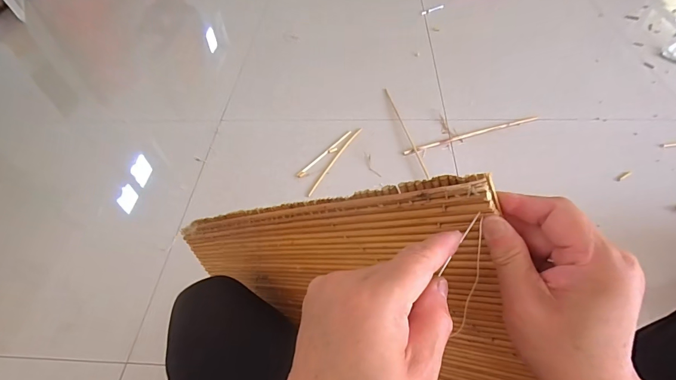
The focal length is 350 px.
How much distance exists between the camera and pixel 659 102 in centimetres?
117.4

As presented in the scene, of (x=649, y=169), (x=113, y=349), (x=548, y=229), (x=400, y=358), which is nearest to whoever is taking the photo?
(x=400, y=358)

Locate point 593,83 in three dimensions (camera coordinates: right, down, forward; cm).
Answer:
(91.0, -37.8, 124.1)

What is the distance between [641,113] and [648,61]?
12.13 inches

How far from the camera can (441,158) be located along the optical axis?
3.518ft

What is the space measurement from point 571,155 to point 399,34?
2.763 ft

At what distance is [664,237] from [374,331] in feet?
3.71

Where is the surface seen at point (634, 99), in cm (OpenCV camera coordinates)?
(100.9, -30.8, 118.4)

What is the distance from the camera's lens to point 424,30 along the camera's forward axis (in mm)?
1508

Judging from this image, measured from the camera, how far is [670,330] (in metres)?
0.38

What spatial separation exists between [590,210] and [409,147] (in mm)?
534

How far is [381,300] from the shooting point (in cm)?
16.4

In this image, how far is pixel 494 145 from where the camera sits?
109.7cm

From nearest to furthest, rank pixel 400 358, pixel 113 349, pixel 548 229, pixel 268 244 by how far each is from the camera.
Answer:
pixel 400 358, pixel 548 229, pixel 268 244, pixel 113 349

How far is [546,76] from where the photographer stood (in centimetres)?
127.7

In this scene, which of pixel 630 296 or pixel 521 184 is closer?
pixel 630 296

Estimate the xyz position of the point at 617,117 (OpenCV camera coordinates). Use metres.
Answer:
(0.912, -0.236, 1.133)

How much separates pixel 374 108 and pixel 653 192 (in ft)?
2.75

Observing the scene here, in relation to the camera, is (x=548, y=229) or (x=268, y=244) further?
(x=268, y=244)

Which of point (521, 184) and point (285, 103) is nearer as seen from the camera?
point (521, 184)

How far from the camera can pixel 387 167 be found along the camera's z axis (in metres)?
1.06

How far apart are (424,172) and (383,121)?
0.25 metres

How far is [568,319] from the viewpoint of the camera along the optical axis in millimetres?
179
